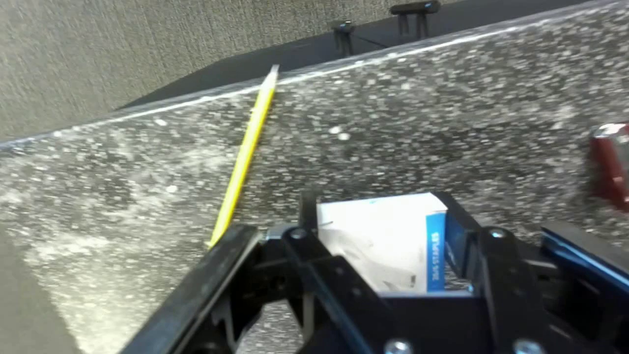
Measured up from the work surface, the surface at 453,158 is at 0.0 cm.
